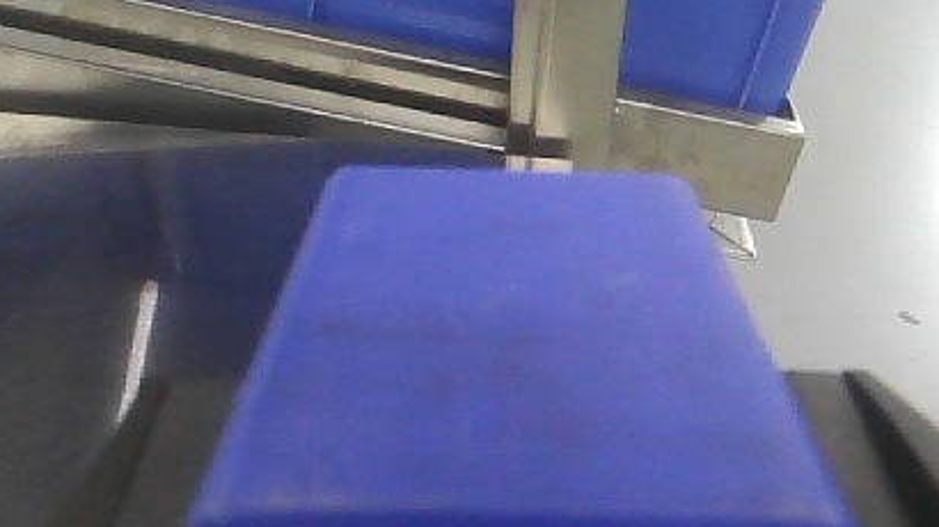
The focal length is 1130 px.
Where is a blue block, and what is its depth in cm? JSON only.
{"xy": [518, 491], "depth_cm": 7.2}
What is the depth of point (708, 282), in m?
0.097
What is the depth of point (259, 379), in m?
0.085
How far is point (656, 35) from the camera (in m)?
0.727
